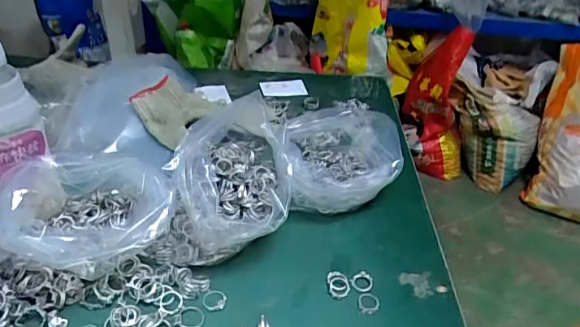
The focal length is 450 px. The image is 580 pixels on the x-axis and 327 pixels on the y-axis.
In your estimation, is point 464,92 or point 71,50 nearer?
point 71,50

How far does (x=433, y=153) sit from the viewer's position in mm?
1847

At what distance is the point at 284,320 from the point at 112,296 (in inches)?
6.29

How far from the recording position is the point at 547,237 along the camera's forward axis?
1568mm

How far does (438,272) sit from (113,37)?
60.1 centimetres

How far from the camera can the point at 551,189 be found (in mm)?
1644

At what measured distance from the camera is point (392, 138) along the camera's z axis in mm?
563

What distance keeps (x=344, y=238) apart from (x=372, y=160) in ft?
0.377

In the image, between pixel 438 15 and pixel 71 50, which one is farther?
pixel 438 15

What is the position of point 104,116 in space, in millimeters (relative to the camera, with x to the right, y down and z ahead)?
(-242, -61, 591)

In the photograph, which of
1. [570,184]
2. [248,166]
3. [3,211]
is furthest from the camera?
[570,184]

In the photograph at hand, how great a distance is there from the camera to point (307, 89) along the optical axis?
78.7 cm

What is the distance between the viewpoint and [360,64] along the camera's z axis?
1.690m

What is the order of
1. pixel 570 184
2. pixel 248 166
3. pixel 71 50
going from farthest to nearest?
pixel 570 184, pixel 71 50, pixel 248 166

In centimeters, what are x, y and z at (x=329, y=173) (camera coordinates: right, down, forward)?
(4.8, 1.2, 55.4)

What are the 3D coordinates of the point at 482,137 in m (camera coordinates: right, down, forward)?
(0.757, -0.101, 1.784)

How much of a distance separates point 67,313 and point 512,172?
174.9 centimetres

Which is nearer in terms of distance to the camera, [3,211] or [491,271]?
[3,211]

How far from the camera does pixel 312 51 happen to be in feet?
5.181

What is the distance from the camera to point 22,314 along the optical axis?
0.395 m

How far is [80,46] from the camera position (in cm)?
192.1

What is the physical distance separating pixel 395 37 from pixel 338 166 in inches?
53.31

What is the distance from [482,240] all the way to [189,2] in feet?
4.252
